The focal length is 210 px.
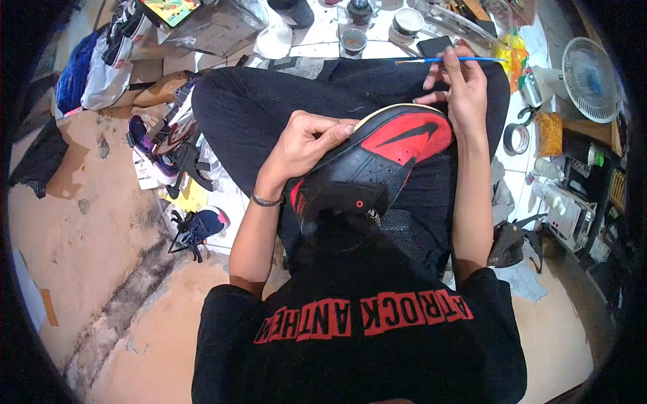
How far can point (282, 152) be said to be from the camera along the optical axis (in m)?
0.257

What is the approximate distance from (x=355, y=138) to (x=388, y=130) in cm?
4.6

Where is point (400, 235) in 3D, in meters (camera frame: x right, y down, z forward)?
(0.111, 0.055, 0.287)

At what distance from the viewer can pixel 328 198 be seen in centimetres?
25.4

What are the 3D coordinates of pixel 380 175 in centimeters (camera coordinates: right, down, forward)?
(7.1, -2.9, 25.6)

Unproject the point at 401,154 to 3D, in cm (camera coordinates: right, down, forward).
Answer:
(10.1, -5.7, 25.6)

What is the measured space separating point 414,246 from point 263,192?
24.3 centimetres

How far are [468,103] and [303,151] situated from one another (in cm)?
22.5

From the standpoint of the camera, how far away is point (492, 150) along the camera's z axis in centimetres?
28.3

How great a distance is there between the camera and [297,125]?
0.235 meters

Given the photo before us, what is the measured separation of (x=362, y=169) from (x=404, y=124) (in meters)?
0.085

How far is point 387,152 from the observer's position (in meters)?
0.256

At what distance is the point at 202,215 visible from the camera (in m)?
0.575

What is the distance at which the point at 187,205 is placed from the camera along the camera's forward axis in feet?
2.045

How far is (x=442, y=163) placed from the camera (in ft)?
0.993

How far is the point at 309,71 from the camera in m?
0.380
